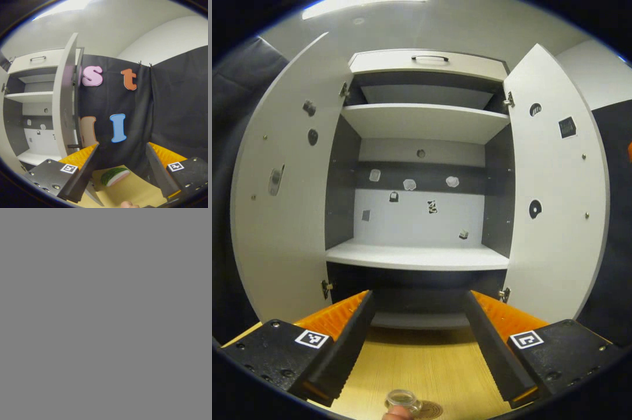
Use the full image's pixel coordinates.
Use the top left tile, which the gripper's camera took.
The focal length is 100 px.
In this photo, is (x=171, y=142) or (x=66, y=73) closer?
(x=66, y=73)

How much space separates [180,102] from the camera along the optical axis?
0.620m

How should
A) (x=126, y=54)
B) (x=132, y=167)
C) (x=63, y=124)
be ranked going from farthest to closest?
(x=126, y=54), (x=132, y=167), (x=63, y=124)

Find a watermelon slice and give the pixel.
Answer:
(114, 176)

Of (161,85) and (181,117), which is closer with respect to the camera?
(181,117)

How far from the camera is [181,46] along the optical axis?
634mm

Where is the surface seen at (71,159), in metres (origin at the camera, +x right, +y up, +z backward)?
(-0.046, -0.079, -0.094)

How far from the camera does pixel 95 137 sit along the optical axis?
0.744 m

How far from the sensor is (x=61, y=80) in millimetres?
168

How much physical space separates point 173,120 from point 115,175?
0.734 metres

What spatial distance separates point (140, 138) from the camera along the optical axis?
32.21 inches

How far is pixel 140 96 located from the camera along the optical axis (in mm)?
930

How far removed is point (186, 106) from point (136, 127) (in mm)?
530

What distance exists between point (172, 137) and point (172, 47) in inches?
50.68

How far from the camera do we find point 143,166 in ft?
2.502

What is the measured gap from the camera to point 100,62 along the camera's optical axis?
3.023ft

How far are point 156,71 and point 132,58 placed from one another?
0.883 metres

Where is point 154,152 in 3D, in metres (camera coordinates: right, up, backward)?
(0.065, -0.075, -0.095)
